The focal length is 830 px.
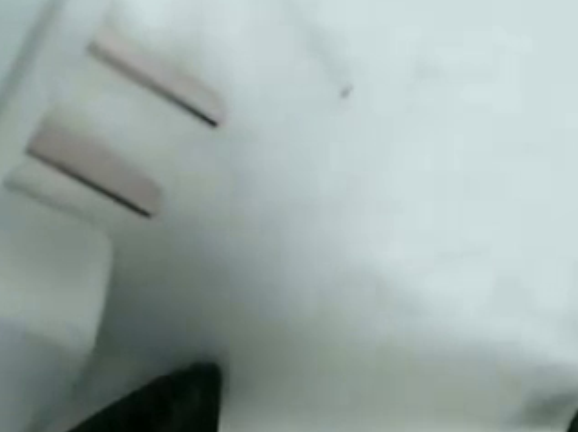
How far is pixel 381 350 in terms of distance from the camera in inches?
4.57

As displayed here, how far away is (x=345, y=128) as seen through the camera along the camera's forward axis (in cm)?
9.8

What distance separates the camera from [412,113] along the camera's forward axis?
97 millimetres

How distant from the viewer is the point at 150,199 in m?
0.10

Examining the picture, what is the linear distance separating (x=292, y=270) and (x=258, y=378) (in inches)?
0.82

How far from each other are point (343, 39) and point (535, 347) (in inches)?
2.15

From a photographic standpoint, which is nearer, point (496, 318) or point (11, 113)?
point (11, 113)

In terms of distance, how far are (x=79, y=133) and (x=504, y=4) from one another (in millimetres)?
48

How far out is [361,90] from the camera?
0.312ft

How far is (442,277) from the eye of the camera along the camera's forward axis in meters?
0.11

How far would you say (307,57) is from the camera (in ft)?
0.30

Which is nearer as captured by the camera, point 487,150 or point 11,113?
point 11,113

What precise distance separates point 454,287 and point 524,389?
0.02 m

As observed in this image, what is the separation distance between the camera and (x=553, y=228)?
0.11 metres

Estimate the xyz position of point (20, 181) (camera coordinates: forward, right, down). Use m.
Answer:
(0.096, -0.032, -0.004)

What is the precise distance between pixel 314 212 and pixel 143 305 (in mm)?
27

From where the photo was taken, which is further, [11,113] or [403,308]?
[403,308]

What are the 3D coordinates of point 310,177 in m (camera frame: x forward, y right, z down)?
(0.101, 0.003, -0.005)

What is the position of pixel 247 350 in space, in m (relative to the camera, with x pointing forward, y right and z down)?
(0.117, -0.006, 0.019)

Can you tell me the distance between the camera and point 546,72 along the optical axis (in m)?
0.10

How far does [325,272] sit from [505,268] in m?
0.02
